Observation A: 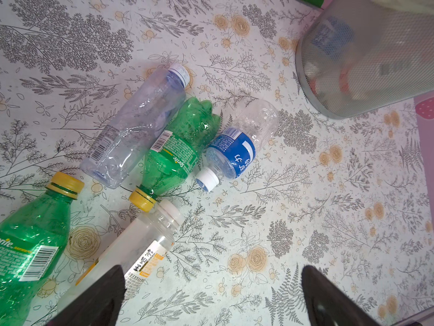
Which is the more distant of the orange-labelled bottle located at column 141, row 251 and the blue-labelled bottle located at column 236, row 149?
That would be the blue-labelled bottle.
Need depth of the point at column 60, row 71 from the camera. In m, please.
It's roughly 0.247 m from the lens.
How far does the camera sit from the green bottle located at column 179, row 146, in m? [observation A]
Looks like 0.228 m.
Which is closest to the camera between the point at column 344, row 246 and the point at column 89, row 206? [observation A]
Looks like the point at column 89, row 206.
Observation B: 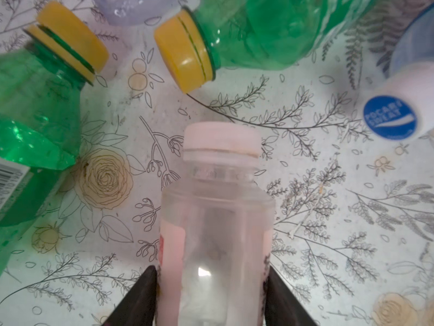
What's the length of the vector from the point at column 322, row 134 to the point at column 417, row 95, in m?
Around 0.048 m, point to point.
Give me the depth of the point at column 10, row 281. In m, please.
It's about 0.117 m away.
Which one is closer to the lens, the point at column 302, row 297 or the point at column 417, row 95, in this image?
The point at column 417, row 95 is closer to the camera.
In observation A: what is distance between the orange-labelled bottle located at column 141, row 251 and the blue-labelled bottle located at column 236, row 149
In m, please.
Looks like 0.166 m.
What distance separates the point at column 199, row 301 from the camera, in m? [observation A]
About 0.266 m.
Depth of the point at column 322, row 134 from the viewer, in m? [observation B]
I'd say 0.130 m.
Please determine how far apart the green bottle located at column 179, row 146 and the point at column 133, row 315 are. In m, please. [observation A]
0.218 m
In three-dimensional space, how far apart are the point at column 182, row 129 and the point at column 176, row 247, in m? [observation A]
0.162 m
